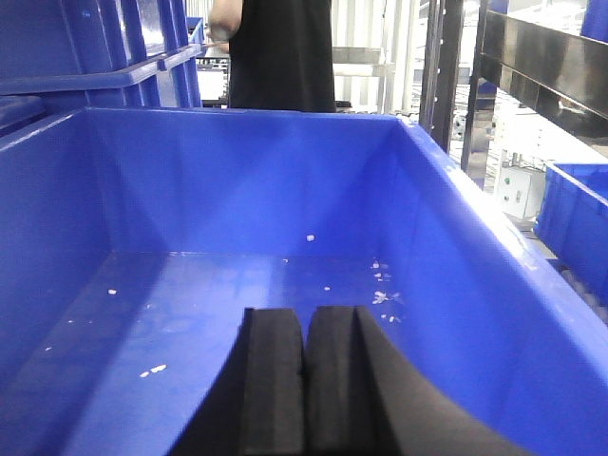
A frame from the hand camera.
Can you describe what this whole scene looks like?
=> The camera looks down into a large blue bin with nothing in it but a few small pale specks or marks. Dark gripper fingers show at the bottom edge. Behind the bin there are more blue containers at the sides, something black hanging down, and a pale background.
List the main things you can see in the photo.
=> Blue bins, dark gripper fingers, black hanging material, metal rail
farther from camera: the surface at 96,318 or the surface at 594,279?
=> the surface at 594,279
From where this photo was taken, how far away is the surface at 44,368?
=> approx. 36.7 cm
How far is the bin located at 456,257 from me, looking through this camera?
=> approx. 29.2 cm
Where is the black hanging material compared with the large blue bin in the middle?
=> The black material is behind the large blue bin.
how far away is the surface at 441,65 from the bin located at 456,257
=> approx. 63.8 cm
